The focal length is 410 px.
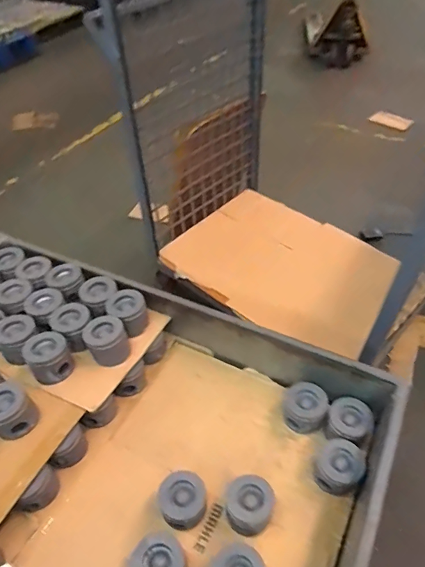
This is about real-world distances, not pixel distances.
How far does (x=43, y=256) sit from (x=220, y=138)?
105.8 centimetres

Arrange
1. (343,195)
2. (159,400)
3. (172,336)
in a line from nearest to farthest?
(159,400) → (172,336) → (343,195)

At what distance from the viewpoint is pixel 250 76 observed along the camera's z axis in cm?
186.3

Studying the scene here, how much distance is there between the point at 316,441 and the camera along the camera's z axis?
85.9cm

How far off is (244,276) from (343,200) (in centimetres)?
83.1

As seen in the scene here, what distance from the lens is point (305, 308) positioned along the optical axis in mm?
1740

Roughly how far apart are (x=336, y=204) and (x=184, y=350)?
1.581 metres

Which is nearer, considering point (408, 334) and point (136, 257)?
point (408, 334)

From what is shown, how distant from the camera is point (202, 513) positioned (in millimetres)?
757

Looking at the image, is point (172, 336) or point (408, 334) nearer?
point (172, 336)

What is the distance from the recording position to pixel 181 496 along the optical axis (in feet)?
2.369

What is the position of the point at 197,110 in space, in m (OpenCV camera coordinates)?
(-0.060, -0.677, 1.740)

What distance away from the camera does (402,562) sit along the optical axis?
136.3cm

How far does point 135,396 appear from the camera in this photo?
37.77 inches

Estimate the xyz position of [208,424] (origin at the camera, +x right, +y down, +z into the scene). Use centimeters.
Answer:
(-1.0, 33.3, 92.4)

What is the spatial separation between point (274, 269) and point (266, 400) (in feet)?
3.293

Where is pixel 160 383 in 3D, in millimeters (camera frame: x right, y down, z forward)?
(-129, 250, 989)

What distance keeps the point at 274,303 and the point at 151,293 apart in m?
0.855

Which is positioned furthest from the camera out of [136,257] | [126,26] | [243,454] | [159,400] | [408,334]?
[136,257]

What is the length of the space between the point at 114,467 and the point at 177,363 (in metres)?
0.294

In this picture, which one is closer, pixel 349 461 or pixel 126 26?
pixel 349 461

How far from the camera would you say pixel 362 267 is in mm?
1823

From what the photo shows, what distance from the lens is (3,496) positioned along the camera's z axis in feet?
2.326
